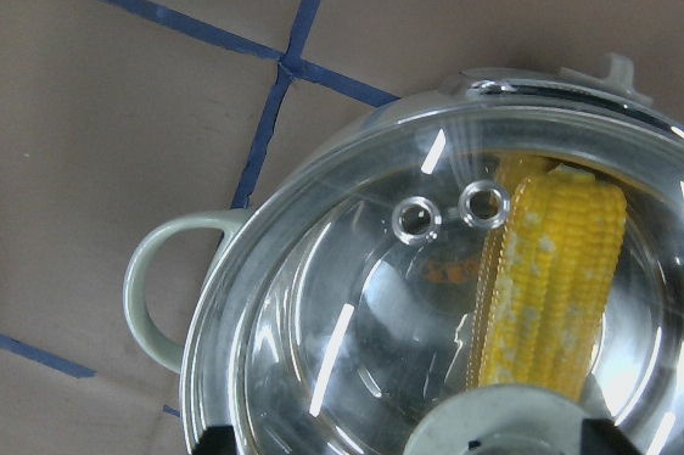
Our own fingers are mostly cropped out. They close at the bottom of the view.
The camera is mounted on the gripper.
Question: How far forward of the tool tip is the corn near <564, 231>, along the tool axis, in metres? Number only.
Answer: 0.077

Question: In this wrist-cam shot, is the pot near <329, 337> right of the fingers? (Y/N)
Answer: N

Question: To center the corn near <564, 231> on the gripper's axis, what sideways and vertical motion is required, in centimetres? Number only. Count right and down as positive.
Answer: [7.0, -4.9]

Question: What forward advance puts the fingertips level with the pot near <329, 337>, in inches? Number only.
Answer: 5.6

